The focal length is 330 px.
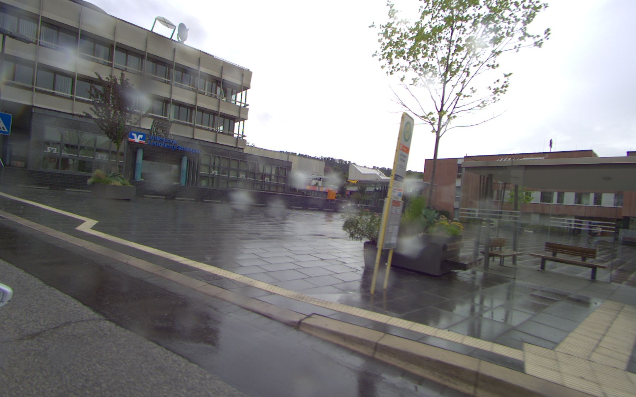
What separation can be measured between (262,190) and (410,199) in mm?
28045

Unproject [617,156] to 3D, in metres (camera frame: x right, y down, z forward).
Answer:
(6.04, -0.99, 6.63)

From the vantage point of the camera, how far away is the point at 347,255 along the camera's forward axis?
883cm

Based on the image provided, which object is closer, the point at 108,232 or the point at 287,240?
the point at 108,232

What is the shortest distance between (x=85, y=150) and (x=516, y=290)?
1257 inches

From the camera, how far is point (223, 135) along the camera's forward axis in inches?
1420

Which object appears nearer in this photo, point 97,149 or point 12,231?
point 12,231

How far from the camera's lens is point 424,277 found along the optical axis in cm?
724

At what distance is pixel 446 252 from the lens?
24.1 feet

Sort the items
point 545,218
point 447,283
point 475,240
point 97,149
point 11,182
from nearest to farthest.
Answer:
point 447,283
point 475,240
point 11,182
point 97,149
point 545,218

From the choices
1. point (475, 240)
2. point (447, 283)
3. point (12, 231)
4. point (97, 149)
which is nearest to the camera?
point (447, 283)

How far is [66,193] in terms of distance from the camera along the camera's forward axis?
18.3m

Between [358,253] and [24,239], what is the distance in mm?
7823

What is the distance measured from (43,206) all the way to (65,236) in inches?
234

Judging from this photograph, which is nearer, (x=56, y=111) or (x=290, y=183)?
(x=56, y=111)

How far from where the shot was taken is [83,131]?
80.3 ft

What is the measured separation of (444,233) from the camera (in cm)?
740

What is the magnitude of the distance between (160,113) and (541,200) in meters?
51.9

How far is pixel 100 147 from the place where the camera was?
2522 centimetres

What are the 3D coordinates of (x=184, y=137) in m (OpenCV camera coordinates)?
(-13.73, -6.89, 33.24)

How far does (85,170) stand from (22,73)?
479 inches

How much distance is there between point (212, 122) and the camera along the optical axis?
41127 millimetres

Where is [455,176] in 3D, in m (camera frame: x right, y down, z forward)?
(21.26, -4.66, 51.05)
